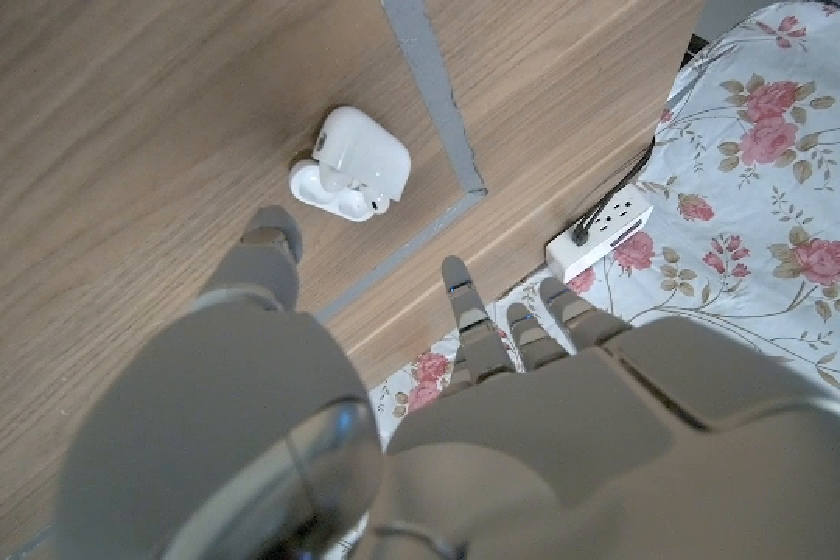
the AirPod at pixel (349, 181) measured width: 52 mm
camera range to the AirPod at pixel (349, 181): 180 mm
